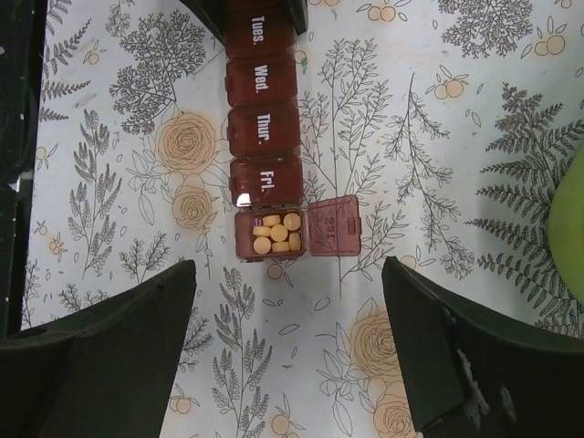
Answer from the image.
- Is the point at [302, 267] set back farther from the camera than the point at [61, 415]?
= Yes.
- am i right that the point at [151, 327] is further from camera than the point at [562, 185]
= No.
- Could you estimate how far the point at [380, 255] is from the camera in mm?
= 206
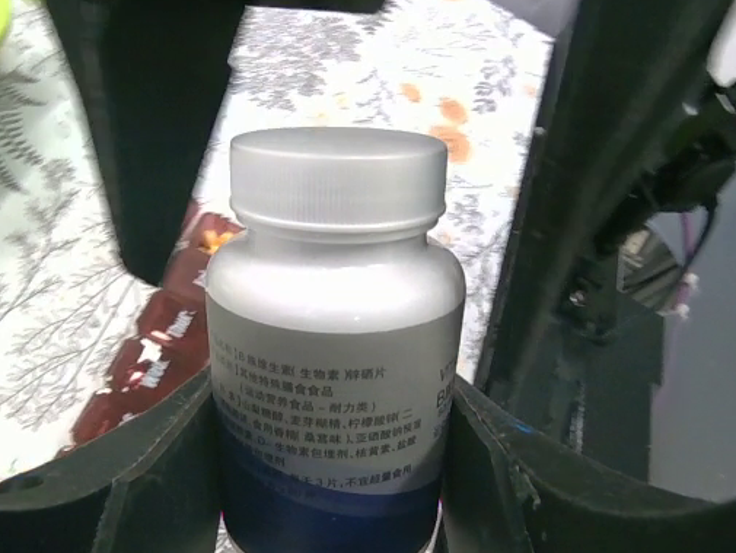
- Is the point at [35, 528] set back farther from the camera than the point at [274, 485]?
= No.
- am i right that the point at [223, 409] is further from camera than the point at [73, 181]
= No.
- Could you estimate how far the point at [276, 124] is from the camera in mm?
= 399
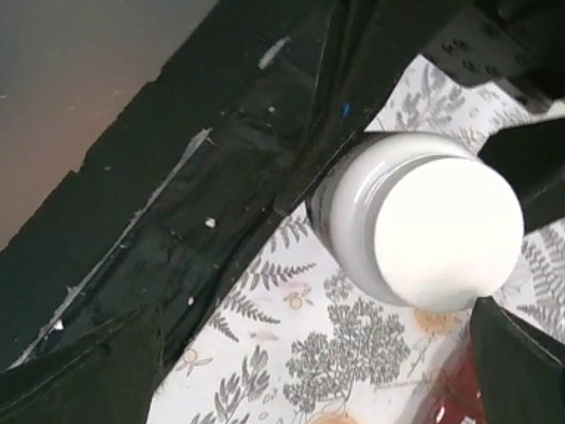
- Is the point at [291, 40] set back farther from the camera than the point at [12, 358]?
= Yes.
- Could you estimate how far the point at [261, 104] is from the camera in mm?
= 406
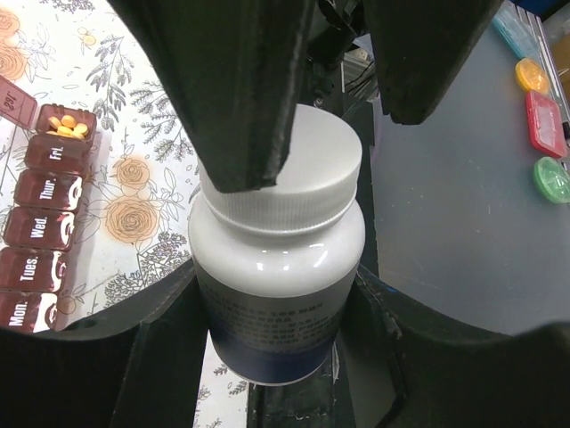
- Is the point at [262, 317] set back farther from the camera than the point at [153, 225]?
= No.
- Could you estimate how far the point at [335, 238] is from the camera in mm?
= 86
